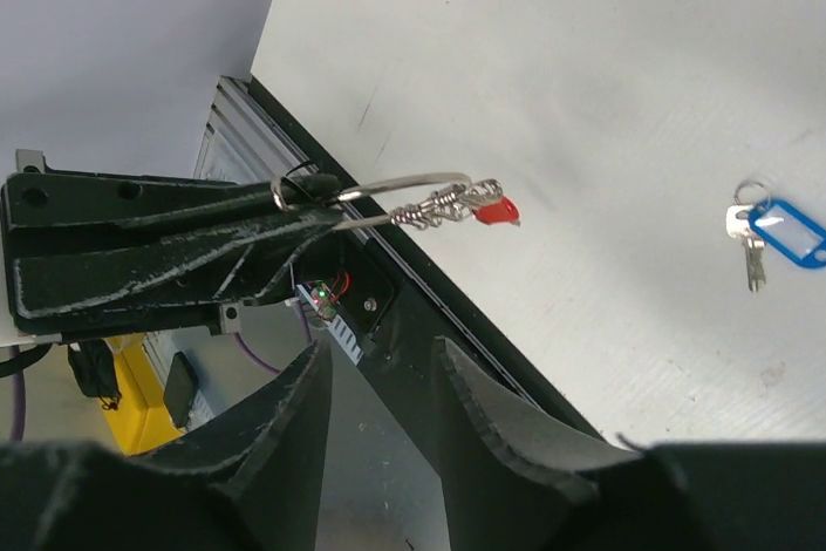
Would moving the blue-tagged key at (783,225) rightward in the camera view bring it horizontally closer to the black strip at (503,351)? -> no
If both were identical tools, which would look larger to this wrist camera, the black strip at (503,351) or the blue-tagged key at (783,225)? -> the blue-tagged key
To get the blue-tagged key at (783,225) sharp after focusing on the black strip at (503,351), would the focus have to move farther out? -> no
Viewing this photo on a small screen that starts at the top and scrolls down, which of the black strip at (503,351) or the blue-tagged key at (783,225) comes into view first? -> the blue-tagged key
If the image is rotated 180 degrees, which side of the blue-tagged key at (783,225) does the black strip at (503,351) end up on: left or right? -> right
